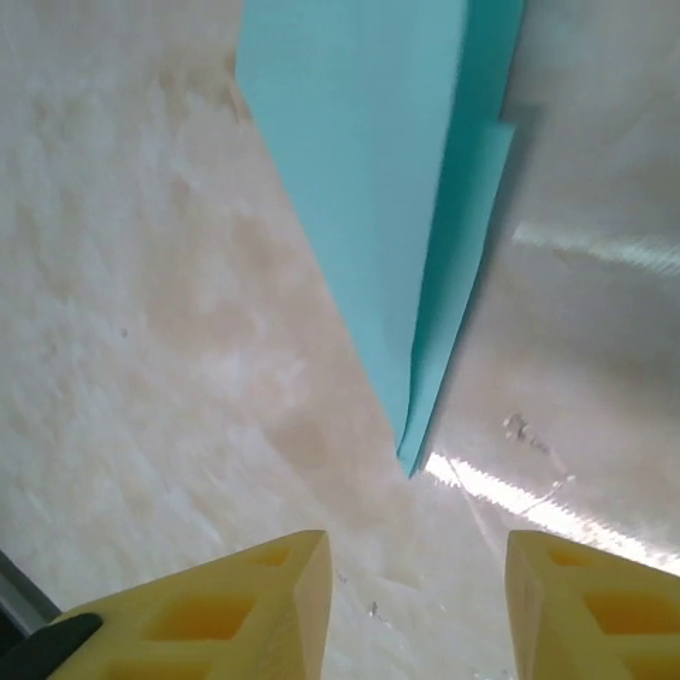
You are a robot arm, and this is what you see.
Question: In the tool frame, where vertically is the paper @ [390, 162] compared with the gripper's line of pointing?
Answer: 5.2 cm up.

Question: How far apart sideways are the gripper tips and the paper @ [390, 162], and in what direction?
Answer: 0.7 cm to the left.

